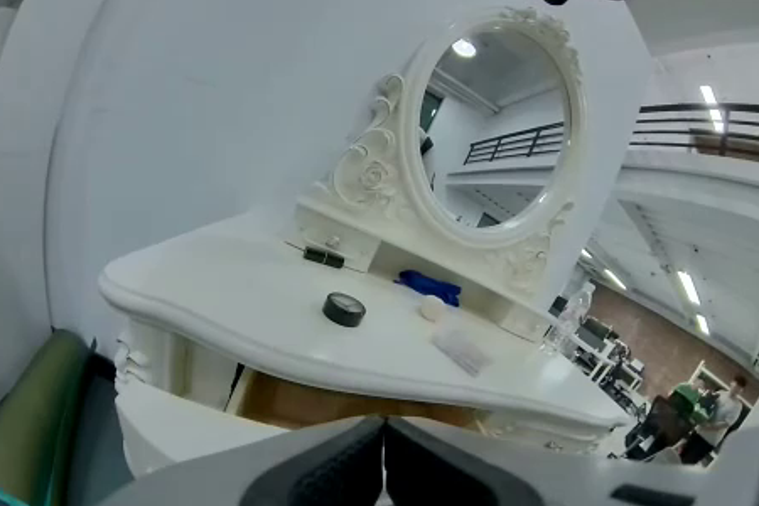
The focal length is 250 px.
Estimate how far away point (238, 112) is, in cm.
47.0
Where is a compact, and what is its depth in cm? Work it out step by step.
Location: (346, 307)
Edge pixels: (324, 302), (363, 317)
Size in pixels = √((363 − 324)² + (317 − 302)²) = 42 px
Real size ≈ 4.8 cm
Depth = focal length × real size / size in pixels = 250 × 4.8 / 42 = 28.6 cm
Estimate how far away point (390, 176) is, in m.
0.55
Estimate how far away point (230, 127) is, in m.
0.48
